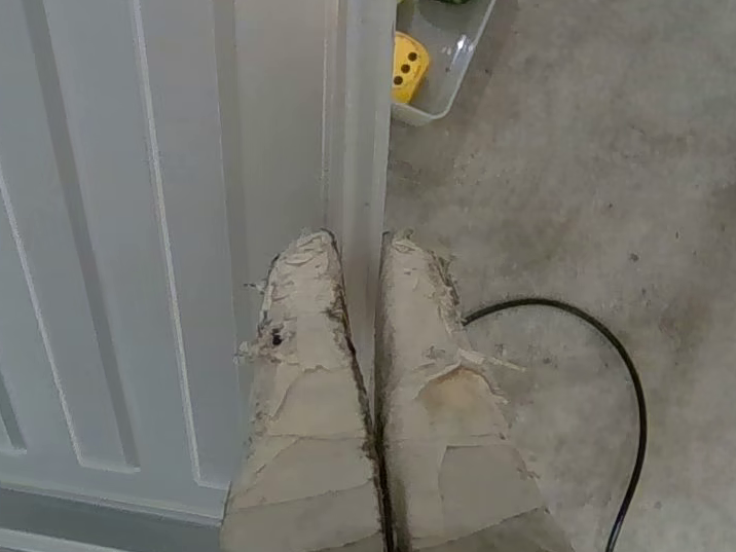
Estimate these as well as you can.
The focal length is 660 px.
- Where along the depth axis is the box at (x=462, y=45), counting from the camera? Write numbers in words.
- fifty-nine centimetres
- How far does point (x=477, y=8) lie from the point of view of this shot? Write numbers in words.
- fifty-eight centimetres
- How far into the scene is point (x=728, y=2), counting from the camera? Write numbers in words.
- sixty-one centimetres
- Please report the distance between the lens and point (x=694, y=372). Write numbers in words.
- sixty centimetres
